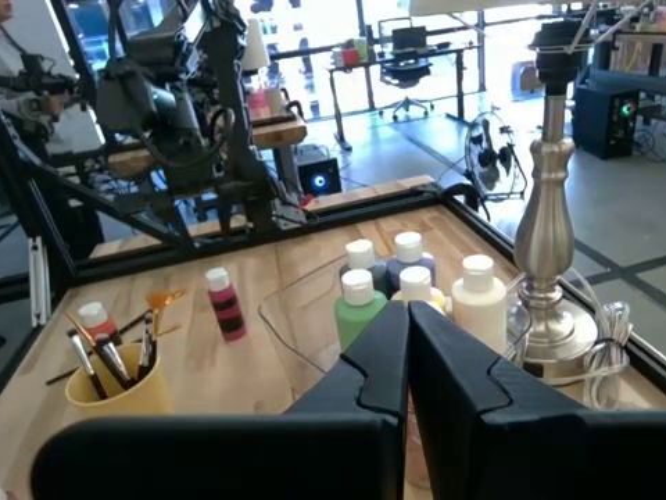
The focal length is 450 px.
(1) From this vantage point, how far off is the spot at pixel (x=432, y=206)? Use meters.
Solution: 0.913 m
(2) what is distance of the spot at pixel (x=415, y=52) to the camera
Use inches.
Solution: 144.3 in
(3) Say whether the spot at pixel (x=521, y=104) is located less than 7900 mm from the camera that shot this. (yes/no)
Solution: yes
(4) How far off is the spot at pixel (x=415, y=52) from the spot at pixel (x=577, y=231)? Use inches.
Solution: 83.7 in
